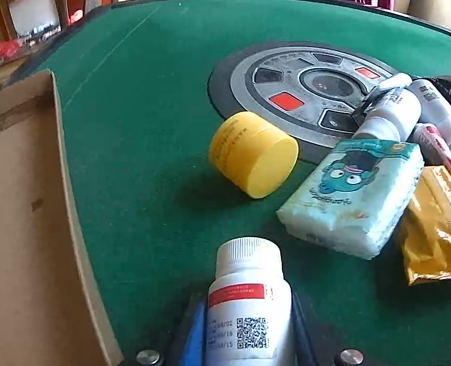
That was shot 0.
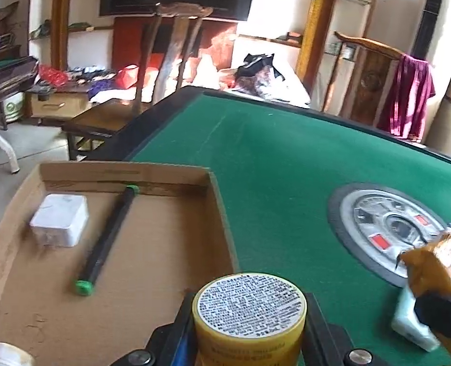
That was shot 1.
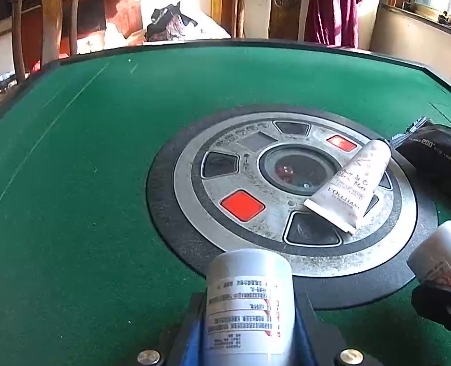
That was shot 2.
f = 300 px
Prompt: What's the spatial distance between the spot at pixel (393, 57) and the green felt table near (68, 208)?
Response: 26.7 inches.

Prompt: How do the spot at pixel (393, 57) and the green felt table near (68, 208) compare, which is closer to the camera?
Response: The green felt table near (68, 208).

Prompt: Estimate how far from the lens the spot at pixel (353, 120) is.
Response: 11.6 inches.

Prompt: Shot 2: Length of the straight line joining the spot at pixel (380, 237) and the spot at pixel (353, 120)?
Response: 6.5 inches.

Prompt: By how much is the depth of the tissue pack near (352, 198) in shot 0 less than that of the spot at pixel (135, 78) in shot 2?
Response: 10.2 inches.

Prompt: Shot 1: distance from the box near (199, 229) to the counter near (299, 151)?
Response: 11.0 inches.

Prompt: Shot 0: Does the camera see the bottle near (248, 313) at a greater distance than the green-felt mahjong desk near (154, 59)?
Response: No.

